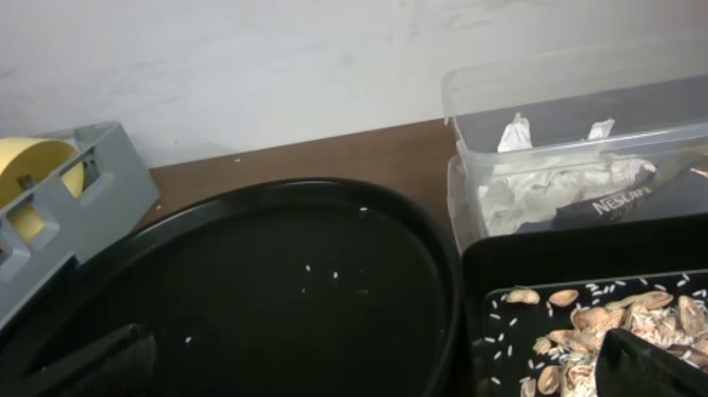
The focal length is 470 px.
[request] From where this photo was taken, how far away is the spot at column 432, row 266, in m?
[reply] 0.363 meters.
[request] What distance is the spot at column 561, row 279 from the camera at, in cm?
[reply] 31.9 centimeters.
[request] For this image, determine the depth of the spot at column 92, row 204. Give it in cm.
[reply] 48.6 centimeters.
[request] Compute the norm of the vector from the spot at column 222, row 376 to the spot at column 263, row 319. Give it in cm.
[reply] 5.2 centimeters.
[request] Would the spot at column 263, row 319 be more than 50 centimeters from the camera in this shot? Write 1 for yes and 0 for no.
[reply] 0
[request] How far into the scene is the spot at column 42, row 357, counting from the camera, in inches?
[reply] 15.0 inches.
